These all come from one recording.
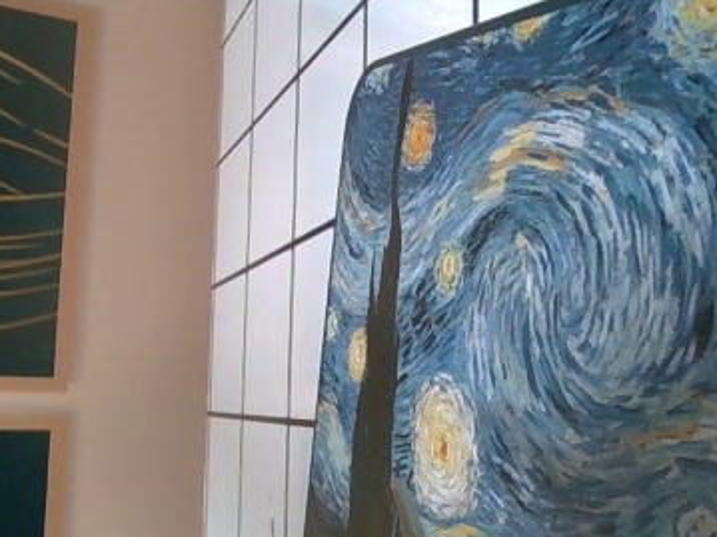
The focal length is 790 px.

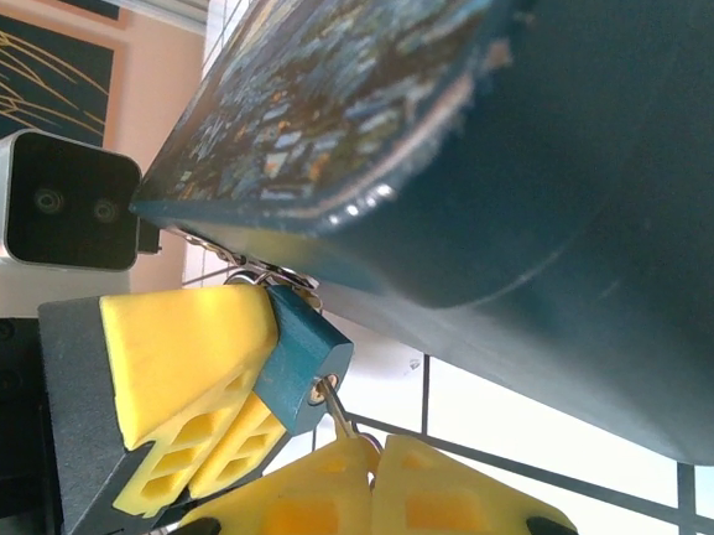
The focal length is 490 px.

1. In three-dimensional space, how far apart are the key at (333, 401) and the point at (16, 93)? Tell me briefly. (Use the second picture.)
I get 735 mm.
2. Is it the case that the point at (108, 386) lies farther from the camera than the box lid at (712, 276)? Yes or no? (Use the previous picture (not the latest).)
yes
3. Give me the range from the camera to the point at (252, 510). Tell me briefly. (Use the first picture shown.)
That's 493 mm.
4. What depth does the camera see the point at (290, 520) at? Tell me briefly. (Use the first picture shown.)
That's 421 mm.
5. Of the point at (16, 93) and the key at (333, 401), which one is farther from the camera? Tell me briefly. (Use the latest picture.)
Probably the point at (16, 93).
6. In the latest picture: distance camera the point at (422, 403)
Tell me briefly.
I'd estimate 201 mm.
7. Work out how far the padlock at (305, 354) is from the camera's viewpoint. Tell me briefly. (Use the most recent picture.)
About 106 mm.
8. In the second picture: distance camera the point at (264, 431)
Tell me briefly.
The point at (264, 431) sits about 131 mm away.
